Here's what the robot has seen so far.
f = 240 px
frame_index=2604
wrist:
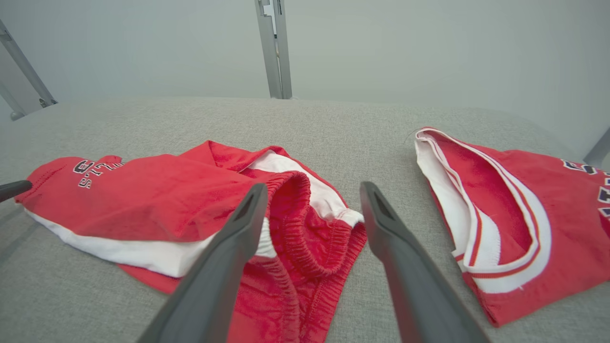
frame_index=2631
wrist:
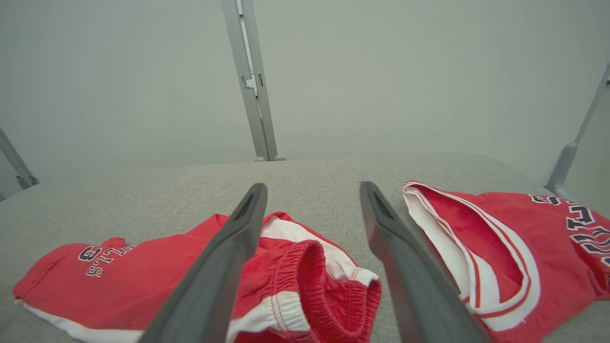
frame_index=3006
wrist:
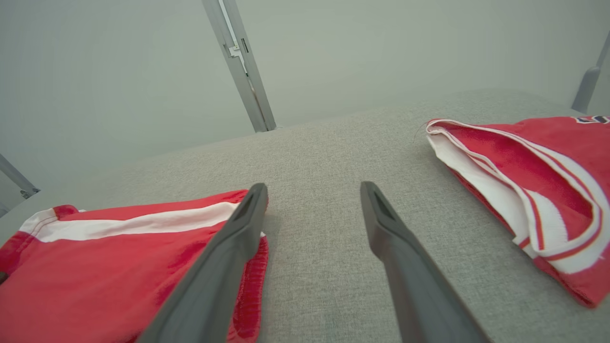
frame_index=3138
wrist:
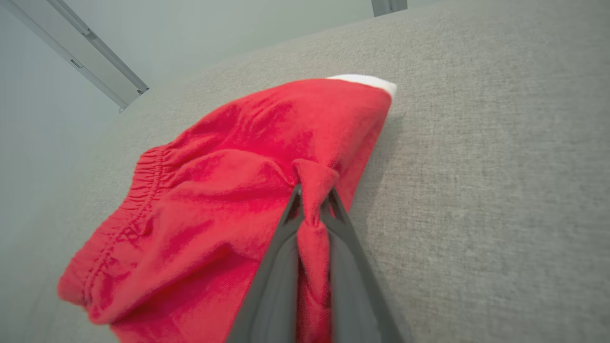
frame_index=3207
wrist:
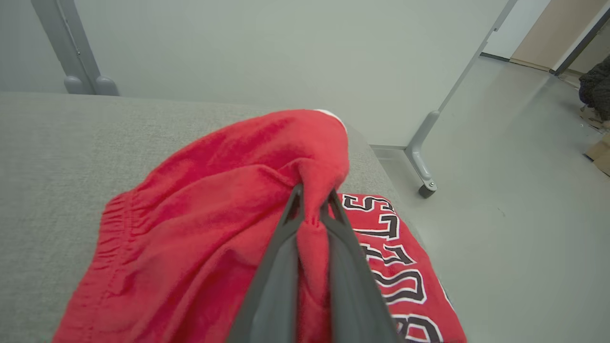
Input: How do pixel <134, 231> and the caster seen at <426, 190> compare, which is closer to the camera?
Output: pixel <134, 231>
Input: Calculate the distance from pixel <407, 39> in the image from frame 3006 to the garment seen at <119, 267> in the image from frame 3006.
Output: about 72.8 cm
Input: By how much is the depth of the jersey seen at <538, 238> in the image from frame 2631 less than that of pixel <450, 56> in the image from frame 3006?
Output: 41.6 cm
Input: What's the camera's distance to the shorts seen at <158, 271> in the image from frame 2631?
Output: about 20.3 cm
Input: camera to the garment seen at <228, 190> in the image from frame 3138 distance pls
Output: about 11.3 cm
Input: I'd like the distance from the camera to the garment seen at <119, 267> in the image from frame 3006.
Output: about 20.2 cm
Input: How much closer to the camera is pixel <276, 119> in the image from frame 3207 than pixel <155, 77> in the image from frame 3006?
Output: 54.1 cm
